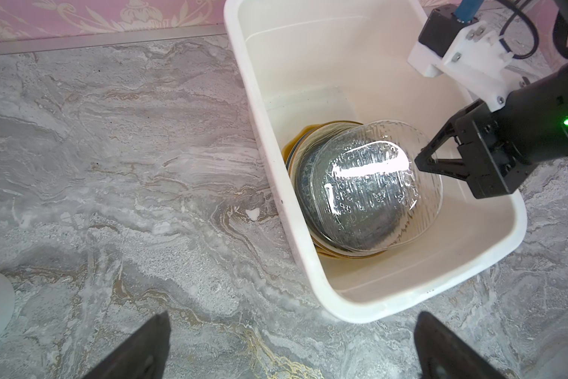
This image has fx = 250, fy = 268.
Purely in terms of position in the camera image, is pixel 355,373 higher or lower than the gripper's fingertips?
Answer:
lower
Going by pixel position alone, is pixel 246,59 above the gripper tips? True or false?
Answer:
true
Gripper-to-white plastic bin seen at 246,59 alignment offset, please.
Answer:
1.6 inches to the left, 3.0 inches up
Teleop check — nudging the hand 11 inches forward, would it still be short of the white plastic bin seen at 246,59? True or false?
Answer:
false
